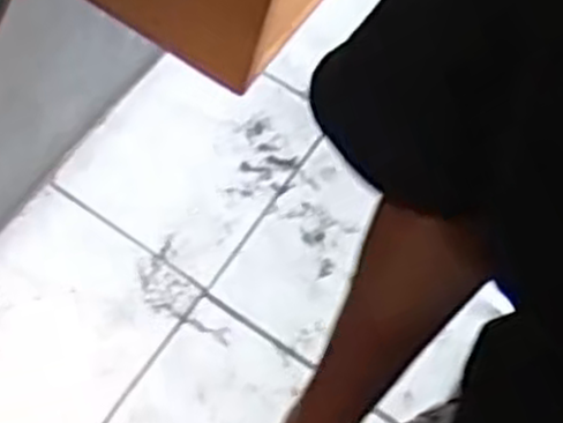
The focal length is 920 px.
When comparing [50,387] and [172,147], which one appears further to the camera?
[172,147]

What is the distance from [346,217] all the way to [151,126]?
33.4cm

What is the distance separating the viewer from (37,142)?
1293mm

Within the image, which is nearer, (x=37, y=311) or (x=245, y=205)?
(x=37, y=311)

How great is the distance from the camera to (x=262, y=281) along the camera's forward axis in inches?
54.35

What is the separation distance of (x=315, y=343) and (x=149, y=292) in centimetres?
24.7

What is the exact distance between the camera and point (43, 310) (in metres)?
1.300

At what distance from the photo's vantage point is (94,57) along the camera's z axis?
131.7 centimetres

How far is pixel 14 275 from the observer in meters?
1.306

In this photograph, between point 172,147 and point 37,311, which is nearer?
point 37,311

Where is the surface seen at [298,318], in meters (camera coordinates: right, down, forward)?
(0.021, 0.154, 1.371)

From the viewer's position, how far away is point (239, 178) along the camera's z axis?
4.771ft

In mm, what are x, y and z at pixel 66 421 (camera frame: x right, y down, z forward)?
(-288, 285, 1220)

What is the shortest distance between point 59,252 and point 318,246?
390mm

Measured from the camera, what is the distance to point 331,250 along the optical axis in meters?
1.430

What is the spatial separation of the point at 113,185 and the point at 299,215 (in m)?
0.288

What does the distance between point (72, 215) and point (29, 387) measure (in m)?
0.274

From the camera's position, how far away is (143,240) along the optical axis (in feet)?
4.491

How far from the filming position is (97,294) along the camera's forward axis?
1.324 metres

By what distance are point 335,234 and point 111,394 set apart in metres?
0.426

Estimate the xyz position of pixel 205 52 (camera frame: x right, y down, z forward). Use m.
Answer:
(-0.049, -0.104, 0.601)
